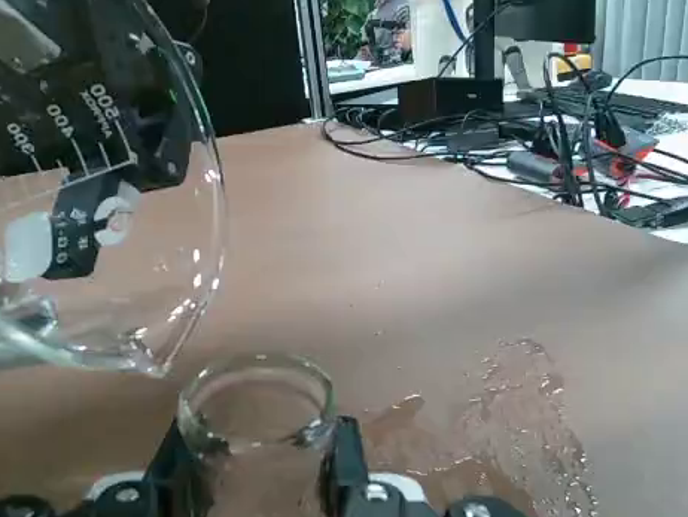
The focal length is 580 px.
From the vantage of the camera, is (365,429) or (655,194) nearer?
(365,429)

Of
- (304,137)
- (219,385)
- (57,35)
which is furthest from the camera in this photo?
(304,137)

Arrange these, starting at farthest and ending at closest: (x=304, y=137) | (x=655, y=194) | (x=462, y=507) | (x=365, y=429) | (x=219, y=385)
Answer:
(x=304, y=137) > (x=655, y=194) > (x=365, y=429) > (x=219, y=385) > (x=462, y=507)

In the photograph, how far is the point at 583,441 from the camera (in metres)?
0.315

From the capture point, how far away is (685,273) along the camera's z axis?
48.0cm

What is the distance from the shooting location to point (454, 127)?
997 millimetres

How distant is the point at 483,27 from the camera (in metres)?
1.179

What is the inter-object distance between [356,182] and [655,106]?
1.720ft

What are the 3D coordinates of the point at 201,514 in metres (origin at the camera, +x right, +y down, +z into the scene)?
(-0.036, 0.065, 0.144)

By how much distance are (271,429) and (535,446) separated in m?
0.201

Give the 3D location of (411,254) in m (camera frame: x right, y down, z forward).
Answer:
(0.065, -0.005, 0.572)

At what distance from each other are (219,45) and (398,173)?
0.637m

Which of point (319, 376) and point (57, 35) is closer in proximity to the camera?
point (319, 376)

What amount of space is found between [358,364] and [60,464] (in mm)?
197

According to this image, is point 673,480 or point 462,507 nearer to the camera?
point 462,507

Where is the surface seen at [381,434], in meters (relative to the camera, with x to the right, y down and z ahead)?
(0.021, 0.100, 0.333)

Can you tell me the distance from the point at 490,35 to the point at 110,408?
1.085 m

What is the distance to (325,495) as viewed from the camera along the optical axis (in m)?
0.145

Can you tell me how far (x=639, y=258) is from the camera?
1.678 ft

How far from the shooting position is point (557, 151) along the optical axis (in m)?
0.719

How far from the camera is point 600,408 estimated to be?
13.28 inches

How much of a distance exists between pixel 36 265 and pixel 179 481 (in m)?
0.133

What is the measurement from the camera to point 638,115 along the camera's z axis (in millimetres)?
832
